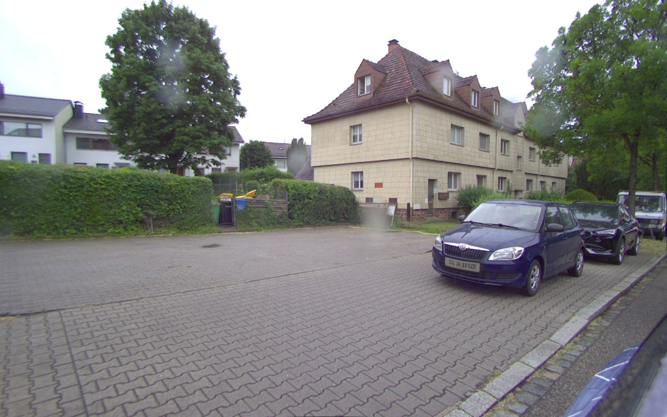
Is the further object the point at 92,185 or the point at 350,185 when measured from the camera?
the point at 350,185

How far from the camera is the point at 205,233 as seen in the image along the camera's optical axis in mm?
12156

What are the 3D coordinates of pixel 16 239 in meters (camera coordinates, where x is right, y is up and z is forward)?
(-8.35, -0.89, 9.21)

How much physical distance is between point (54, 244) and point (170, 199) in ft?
12.5

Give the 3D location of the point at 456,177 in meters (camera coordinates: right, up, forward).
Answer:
(7.82, 1.59, 21.15)

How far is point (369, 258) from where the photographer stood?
8.04 meters

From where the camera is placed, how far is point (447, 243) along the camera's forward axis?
18.7 ft

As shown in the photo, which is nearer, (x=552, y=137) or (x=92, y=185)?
(x=92, y=185)

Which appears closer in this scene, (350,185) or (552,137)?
(552,137)

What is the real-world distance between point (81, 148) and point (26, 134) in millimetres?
5069

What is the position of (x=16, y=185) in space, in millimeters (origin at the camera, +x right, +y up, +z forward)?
(-8419, 504, 9287)

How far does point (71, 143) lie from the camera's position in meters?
36.7

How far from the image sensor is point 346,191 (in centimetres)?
1828

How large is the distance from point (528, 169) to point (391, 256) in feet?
82.6

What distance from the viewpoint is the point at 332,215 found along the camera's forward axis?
17.2 meters

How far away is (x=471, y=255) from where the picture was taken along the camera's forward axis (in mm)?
5282

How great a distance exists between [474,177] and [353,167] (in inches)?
311

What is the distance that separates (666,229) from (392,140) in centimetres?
1263

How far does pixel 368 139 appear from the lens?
1945cm

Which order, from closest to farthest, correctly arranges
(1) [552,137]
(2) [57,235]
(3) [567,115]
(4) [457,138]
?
(2) [57,235] < (3) [567,115] < (1) [552,137] < (4) [457,138]

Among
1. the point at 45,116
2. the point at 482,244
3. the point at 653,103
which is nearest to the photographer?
the point at 482,244

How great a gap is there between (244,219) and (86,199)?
531 centimetres

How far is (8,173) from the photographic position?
30.1 ft
